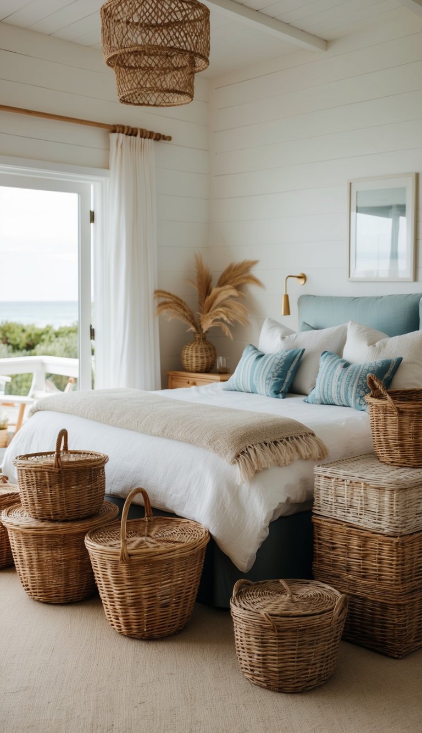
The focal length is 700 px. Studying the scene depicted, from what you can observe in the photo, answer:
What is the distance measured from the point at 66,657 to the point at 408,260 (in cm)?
288

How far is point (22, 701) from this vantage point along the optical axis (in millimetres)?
2160

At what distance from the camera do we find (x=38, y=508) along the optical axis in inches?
113

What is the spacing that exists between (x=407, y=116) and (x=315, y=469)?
2459mm

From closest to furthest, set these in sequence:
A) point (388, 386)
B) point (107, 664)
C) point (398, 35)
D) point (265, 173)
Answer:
1. point (107, 664)
2. point (388, 386)
3. point (398, 35)
4. point (265, 173)

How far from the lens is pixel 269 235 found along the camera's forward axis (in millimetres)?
4996

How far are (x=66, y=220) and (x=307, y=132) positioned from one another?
1.71 m

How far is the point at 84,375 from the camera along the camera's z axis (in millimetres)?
4867

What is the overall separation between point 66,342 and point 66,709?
300 centimetres

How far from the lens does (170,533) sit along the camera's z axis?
266 centimetres

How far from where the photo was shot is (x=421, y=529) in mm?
2562

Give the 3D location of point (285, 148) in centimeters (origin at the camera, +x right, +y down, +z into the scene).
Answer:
(51, -149, 484)

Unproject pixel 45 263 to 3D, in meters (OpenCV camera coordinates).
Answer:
(-1.09, -0.68, 4.65)

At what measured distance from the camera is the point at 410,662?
2.44 meters

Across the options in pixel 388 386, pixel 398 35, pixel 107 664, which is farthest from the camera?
pixel 398 35

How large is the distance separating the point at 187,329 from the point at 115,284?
80cm

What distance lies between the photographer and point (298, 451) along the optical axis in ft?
9.24

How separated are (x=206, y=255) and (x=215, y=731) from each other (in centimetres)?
396

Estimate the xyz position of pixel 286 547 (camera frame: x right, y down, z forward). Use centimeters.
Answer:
(30, 72, 278)

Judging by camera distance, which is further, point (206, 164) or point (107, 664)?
point (206, 164)

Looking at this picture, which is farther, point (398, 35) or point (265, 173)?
point (265, 173)

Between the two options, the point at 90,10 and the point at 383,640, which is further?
the point at 90,10

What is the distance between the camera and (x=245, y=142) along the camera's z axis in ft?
16.8
